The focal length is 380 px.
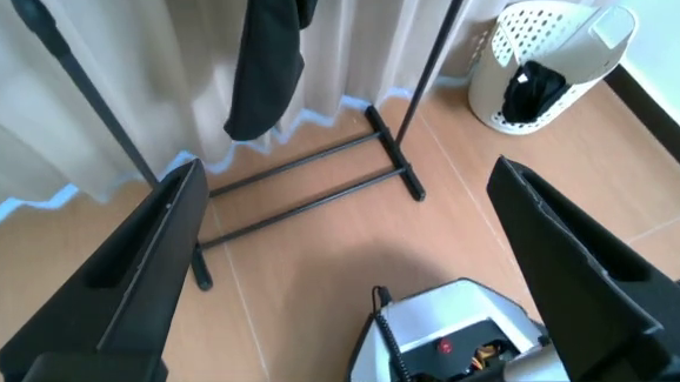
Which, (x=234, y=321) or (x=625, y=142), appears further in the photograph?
(x=625, y=142)

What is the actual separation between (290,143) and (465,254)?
726 mm

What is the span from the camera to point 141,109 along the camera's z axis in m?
1.06

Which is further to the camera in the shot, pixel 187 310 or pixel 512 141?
pixel 512 141

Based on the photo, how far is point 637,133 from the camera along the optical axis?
158.1cm

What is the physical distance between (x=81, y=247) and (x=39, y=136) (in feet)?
1.38

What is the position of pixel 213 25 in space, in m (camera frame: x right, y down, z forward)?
(-0.308, -0.404, 0.915)

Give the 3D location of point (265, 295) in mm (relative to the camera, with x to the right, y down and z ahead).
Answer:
(-233, 324, 1182)

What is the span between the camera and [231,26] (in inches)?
36.20

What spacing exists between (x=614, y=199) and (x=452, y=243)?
658 mm

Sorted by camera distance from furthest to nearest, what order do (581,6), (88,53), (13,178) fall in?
(581,6) → (13,178) → (88,53)

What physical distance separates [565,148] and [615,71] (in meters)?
0.45

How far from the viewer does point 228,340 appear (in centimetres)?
111.9

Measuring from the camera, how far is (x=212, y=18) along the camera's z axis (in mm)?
897

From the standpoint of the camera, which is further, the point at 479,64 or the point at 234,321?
the point at 479,64

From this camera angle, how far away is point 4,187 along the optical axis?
3.696 ft

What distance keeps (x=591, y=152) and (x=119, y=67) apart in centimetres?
163.1

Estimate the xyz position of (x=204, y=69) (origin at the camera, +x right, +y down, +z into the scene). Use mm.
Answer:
(-366, -326, 1011)

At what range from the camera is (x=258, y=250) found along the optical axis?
4.075ft

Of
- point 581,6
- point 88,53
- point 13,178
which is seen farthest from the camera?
point 581,6

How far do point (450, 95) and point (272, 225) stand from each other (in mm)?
888

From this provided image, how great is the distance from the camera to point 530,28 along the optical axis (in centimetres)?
146.4

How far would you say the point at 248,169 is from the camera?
1365 millimetres
